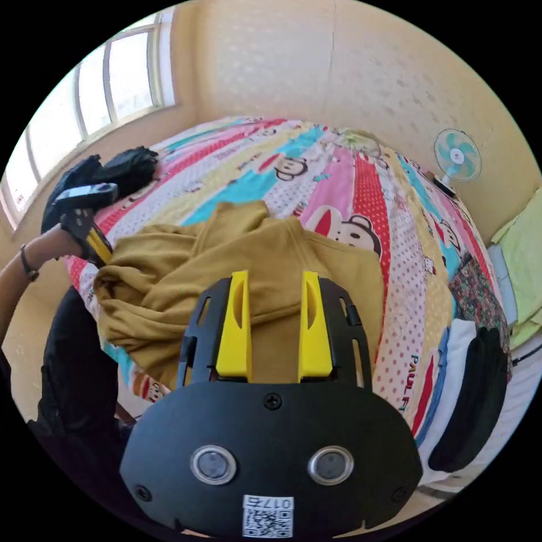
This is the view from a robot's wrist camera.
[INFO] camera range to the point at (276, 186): 51.7 centimeters.
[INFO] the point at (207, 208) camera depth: 43.8 centimeters.
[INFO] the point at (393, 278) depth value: 33.0 centimeters.
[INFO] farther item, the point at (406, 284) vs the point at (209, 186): The point at (209, 186).
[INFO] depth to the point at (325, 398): 4.3 centimeters.
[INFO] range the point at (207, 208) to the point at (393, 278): 53.9 centimeters.
